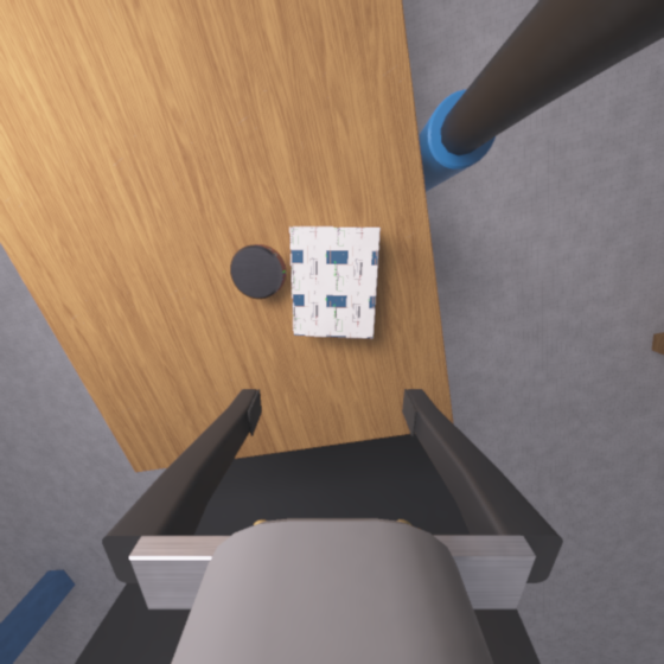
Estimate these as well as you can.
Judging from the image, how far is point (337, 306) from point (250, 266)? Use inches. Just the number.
5.9

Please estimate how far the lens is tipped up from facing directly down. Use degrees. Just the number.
20

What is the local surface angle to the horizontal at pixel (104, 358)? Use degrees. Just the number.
0

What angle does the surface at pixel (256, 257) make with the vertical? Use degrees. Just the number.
90

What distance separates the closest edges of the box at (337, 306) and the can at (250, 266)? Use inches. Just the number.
0.9

